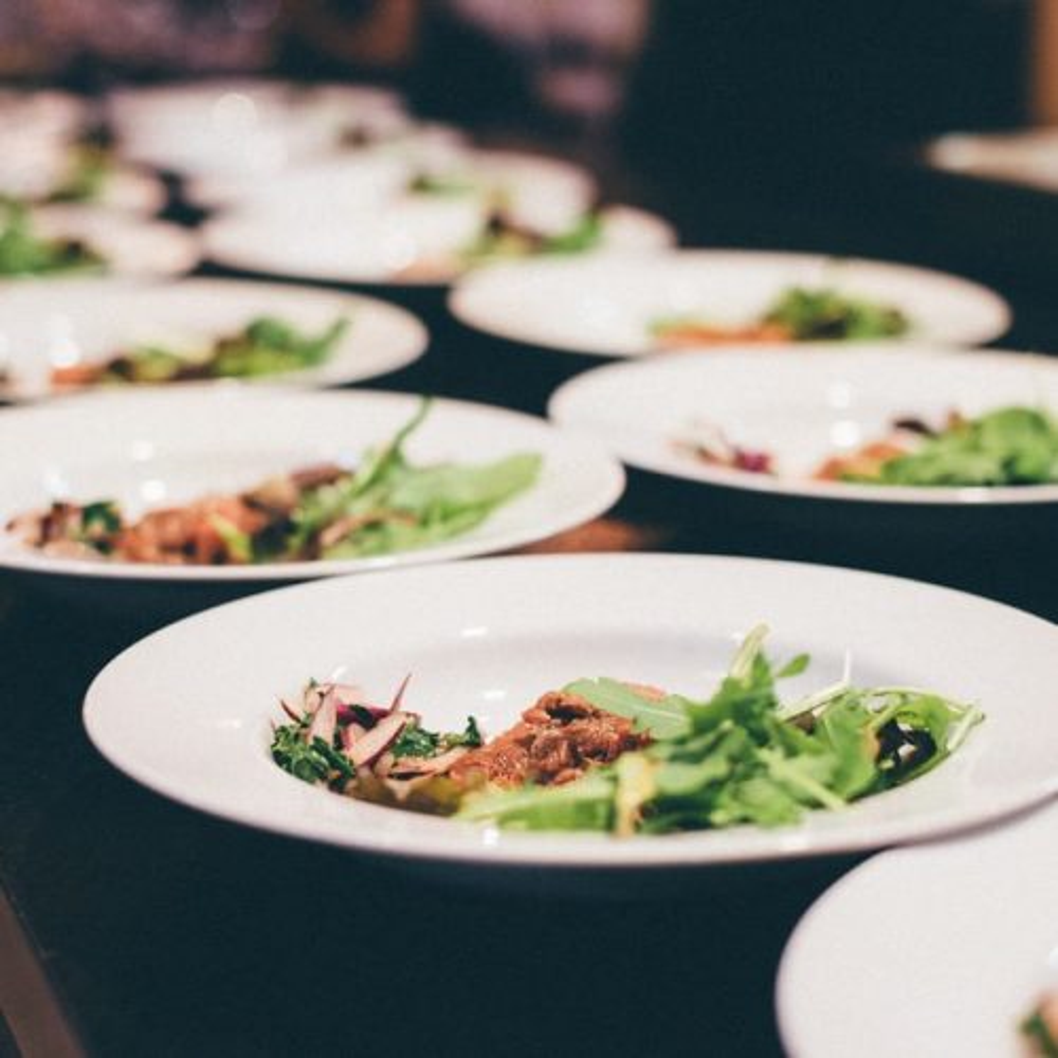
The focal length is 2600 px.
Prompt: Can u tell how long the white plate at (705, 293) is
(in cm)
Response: It measures roughly 26.5 centimetres.

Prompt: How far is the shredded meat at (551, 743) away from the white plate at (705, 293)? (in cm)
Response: 64.7 centimetres or so.

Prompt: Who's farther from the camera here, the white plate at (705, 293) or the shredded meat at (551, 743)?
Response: The white plate is the more distant one.

